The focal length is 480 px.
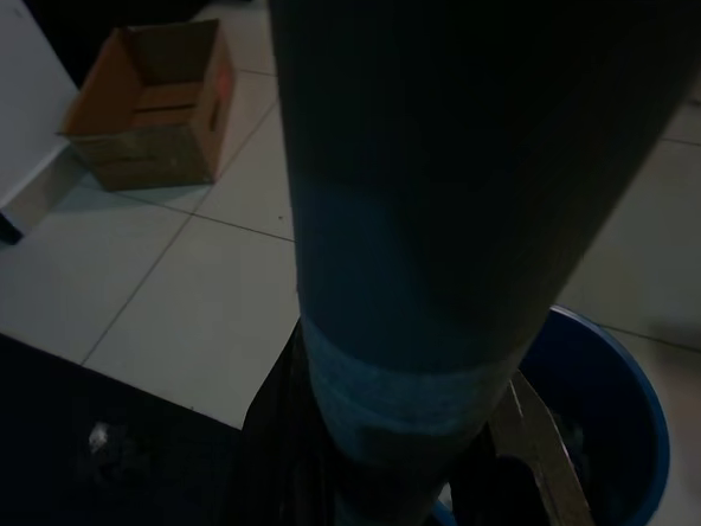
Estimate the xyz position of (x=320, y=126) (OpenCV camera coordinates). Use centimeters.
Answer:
(-0.3, -1.2, 4.4)

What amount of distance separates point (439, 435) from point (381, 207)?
0.03 metres

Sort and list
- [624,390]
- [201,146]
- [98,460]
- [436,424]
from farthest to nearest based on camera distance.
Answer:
[201,146]
[98,460]
[624,390]
[436,424]

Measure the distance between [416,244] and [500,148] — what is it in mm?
11

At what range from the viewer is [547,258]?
47mm

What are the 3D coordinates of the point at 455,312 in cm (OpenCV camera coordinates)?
(1.1, 0.5, 4.9)

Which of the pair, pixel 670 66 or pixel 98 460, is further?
pixel 98 460

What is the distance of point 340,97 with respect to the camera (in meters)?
0.04

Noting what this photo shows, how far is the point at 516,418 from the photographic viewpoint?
70 mm

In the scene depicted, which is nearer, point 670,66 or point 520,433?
point 670,66

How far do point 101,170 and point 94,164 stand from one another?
0.02 meters

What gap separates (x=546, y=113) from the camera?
0.04 m

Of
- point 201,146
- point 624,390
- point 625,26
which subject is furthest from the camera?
point 201,146

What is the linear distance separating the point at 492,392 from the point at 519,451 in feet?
0.05

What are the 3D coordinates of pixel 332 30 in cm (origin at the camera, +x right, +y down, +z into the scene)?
(-0.2, -2.0, 4.0)

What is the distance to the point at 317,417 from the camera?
0.07 meters

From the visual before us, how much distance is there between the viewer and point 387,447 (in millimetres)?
63

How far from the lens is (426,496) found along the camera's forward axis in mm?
77

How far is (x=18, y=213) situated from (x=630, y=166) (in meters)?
1.27

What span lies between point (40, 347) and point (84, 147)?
427 mm

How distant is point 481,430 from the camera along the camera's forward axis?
0.225ft

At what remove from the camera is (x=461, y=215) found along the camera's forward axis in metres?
0.04

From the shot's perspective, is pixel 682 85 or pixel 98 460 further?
pixel 98 460
